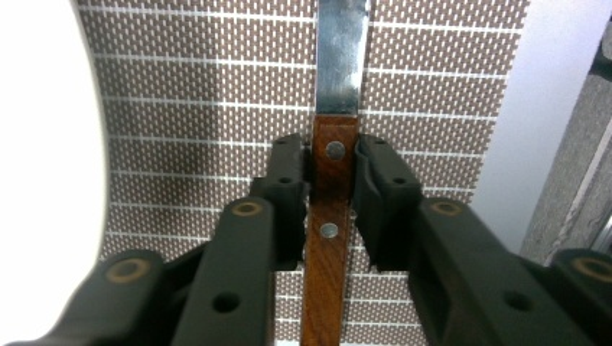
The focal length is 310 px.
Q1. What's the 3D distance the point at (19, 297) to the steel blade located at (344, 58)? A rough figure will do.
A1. I get 5 in.

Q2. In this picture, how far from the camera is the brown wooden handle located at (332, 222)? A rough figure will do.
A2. I'd estimate 4 in.

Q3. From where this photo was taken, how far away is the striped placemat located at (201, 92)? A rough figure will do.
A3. 4 in, roughly.

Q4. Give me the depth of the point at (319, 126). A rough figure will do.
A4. The depth is 4 in.

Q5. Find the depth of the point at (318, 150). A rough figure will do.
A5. It's about 4 in away.

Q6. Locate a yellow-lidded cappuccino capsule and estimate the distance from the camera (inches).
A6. There isn't a yellow-lidded cappuccino capsule in this view.

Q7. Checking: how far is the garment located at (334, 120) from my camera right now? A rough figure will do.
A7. This photo doesn't show any garment.

